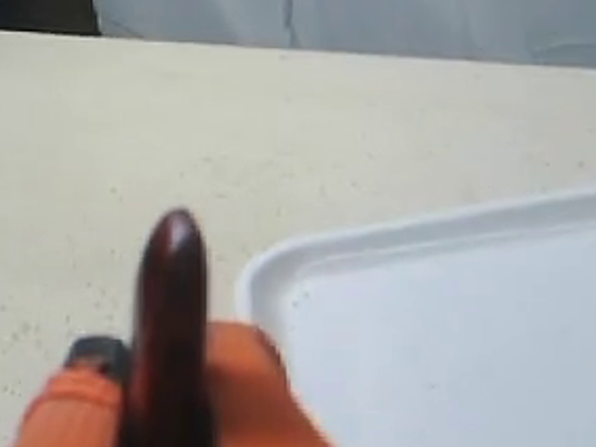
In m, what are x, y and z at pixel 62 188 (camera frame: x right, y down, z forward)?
(-0.126, -0.018, 0.547)

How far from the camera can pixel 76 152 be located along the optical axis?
0.578 m

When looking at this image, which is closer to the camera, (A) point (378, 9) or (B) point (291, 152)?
(B) point (291, 152)

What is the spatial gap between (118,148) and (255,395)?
482mm

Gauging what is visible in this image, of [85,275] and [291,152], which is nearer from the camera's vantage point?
[85,275]

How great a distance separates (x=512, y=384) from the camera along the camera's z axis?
14.71 inches

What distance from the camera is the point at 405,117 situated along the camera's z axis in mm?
542

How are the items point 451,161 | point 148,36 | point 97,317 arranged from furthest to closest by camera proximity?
1. point 148,36
2. point 451,161
3. point 97,317

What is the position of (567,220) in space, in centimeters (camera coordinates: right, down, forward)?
(10.7, -0.2, 43.9)

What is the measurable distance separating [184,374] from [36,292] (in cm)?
39.2

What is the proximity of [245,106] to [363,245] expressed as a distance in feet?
0.553

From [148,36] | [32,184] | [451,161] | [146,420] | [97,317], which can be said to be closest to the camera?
[146,420]

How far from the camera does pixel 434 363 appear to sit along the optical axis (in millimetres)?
388

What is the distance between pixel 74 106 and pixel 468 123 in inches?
9.63

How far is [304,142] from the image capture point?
0.539 m

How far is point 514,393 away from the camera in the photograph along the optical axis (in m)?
0.371

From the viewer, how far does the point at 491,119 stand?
52.4cm

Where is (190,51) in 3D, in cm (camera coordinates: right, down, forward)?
(-6.8, -11.1, 66.2)

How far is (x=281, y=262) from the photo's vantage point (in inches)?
17.38

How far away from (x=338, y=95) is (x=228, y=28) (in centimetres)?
27.4

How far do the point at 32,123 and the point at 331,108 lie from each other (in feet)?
0.620

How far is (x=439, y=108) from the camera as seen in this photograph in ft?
1.775

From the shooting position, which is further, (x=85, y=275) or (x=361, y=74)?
(x=361, y=74)
